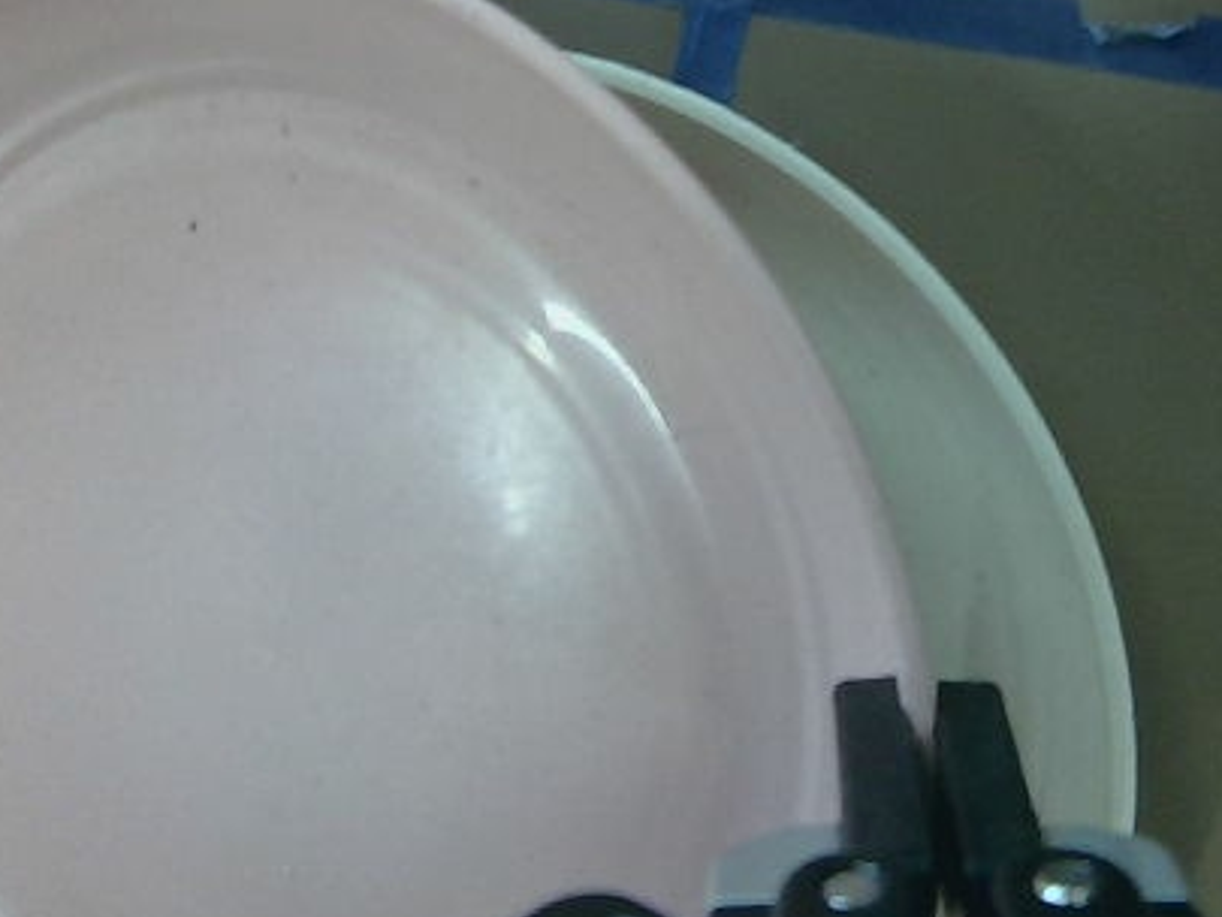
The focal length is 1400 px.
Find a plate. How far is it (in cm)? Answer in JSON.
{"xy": [1012, 586], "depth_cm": 20.6}
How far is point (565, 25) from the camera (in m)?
0.222
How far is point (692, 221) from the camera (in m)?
0.158
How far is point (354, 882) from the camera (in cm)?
18.7
